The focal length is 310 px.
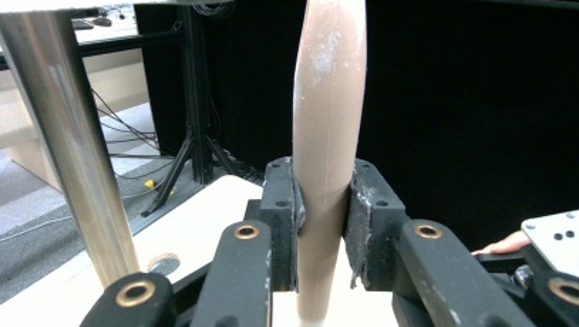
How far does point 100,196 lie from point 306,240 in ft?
0.263

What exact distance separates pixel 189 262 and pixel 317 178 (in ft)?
1.495

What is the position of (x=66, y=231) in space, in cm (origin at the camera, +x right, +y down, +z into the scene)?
(-91.8, 27.8, 127.3)

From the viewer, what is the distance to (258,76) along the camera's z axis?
1.237 m

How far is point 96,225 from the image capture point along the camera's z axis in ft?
0.398

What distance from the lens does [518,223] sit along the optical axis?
99.1 cm

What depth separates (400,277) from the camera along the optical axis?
72 millimetres

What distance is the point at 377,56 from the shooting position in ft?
3.303

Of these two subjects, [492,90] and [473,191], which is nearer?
[492,90]

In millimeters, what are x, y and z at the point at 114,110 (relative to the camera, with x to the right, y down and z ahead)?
(-849, -259, 1499)

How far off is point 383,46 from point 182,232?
82.9cm

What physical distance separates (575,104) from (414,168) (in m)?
0.464

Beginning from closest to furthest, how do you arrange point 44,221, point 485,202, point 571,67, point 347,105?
point 347,105 < point 571,67 < point 485,202 < point 44,221

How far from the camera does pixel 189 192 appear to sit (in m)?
1.554

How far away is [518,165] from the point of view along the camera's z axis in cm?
92.5

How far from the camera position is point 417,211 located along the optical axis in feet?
3.806

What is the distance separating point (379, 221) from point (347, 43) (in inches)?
1.71

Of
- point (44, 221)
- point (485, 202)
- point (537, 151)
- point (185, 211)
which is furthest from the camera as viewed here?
point (44, 221)

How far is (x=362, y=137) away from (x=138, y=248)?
0.868 meters

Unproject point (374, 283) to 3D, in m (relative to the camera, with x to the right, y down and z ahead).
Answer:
(0.023, 0.032, 0.082)

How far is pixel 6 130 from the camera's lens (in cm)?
118.0

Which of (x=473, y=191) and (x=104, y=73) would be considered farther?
(x=104, y=73)

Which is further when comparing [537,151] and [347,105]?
[537,151]
